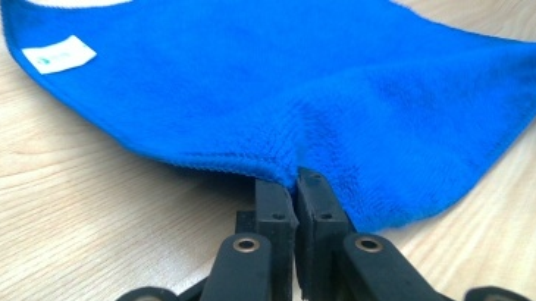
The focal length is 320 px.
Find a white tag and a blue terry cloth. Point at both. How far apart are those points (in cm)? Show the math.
White tag: at (60, 56), depth ≈ 19.4 cm
Blue terry cloth: at (257, 88), depth ≈ 20.4 cm
Difference across the image ≈ 12.2 cm
Depth difference = 20.4 − 19.4 = 1.0 cm
Straight-line distance = √(difference across the image² + depth difference²) = √(12.2² + 1.0²) = 12.2 cm
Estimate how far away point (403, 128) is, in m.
0.19
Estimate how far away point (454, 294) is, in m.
0.15
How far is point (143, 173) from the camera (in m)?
0.16
